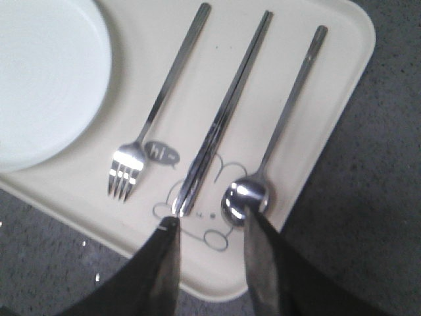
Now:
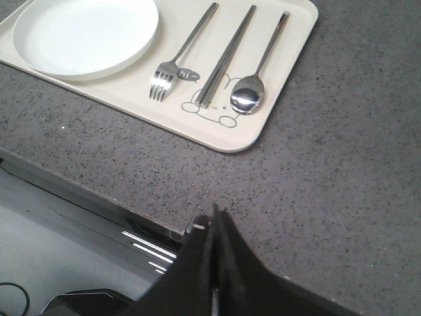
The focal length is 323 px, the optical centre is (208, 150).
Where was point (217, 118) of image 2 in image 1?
[201, 233]
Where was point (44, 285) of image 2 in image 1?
hidden
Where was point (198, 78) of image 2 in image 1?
[177, 159]
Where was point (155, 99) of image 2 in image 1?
[116, 196]
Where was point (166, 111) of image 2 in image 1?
[131, 218]
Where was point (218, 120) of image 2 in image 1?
[203, 237]
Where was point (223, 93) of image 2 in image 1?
[212, 191]
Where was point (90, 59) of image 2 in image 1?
[22, 120]
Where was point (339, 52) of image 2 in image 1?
[396, 117]
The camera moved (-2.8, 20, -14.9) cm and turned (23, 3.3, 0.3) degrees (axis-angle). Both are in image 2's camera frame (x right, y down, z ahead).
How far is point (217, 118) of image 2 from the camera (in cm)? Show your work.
In image 1: (201, 233)
Lens distortion: small
With the camera's turn undone = (201, 233) rotated by (-23, -3.3, -0.3) degrees = (179, 398)
Parallax in y = 398 − 118 = 280 px
Pixels from centre = 398 − 150 = 248 px
Depth = (focal length × move down − pixels from centre × move ahead) / parallax = (323 × 20 − 248 × (-14.9)) / 280 = (6460 − (-3695.2)) / 280 = 10155.2 / 280 = 36.3 cm
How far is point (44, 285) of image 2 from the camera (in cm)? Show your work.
In image 1: hidden, so can't triangulate
Estimated depth ≈ 103.8 cm
